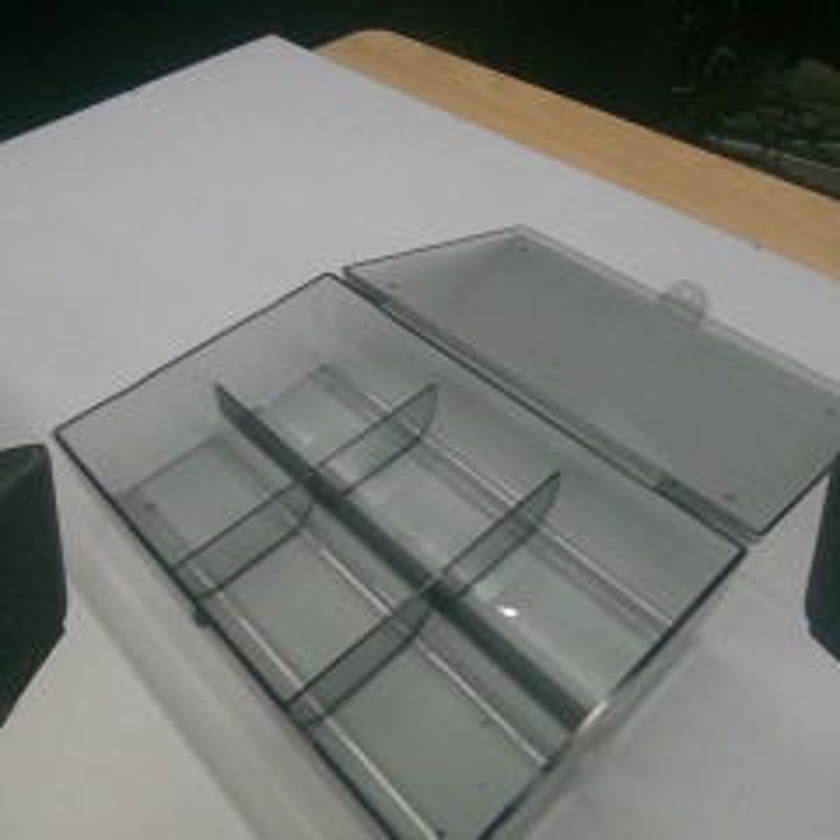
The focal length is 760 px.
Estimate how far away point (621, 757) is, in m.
0.216
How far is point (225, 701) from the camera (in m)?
0.234
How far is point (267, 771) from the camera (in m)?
0.219
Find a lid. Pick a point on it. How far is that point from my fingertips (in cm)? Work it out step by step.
Where the fingertips would meet: pixel (409, 464), depth ≈ 11.2 cm
Lid: pixel (708, 414), depth ≈ 29.9 cm
Forward = object depth − fingertip depth = 29.9 − 11.2 = 18.7 cm
Right of the fingertips ≈ 13.2 cm
Down from the fingertips ≈ -0.8 cm
Total distance = √(forward² + right² + down²) = √(18.7² + 13.2² + (-0.8)²) = 22.9 cm
